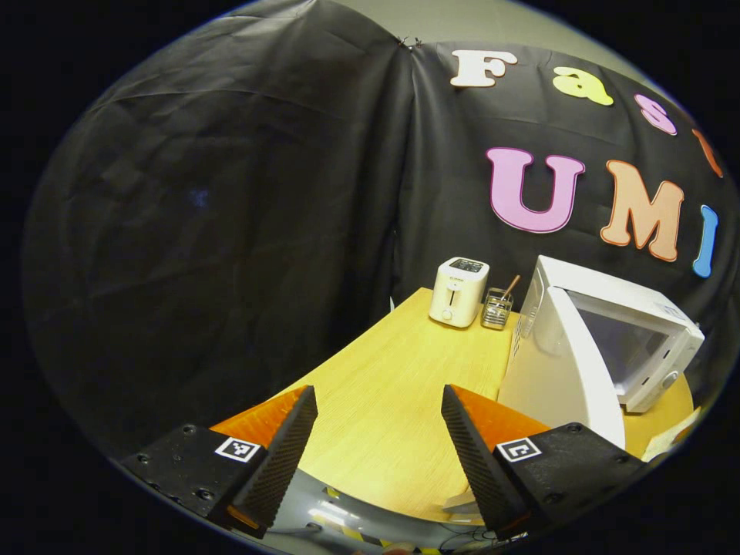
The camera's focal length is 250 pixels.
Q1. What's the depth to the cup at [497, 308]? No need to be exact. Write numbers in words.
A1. Sixty centimetres

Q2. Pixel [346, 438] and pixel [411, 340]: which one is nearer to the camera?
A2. Pixel [346, 438]

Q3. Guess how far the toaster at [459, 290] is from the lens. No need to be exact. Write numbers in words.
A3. Fifty-seven centimetres

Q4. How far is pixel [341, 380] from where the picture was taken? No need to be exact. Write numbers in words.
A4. Thirty-nine centimetres

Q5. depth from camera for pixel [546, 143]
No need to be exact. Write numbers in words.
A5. Fifty-one centimetres

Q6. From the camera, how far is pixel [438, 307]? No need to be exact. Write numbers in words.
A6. Sixty-two centimetres

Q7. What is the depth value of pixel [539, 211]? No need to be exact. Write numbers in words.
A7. Sixty centimetres

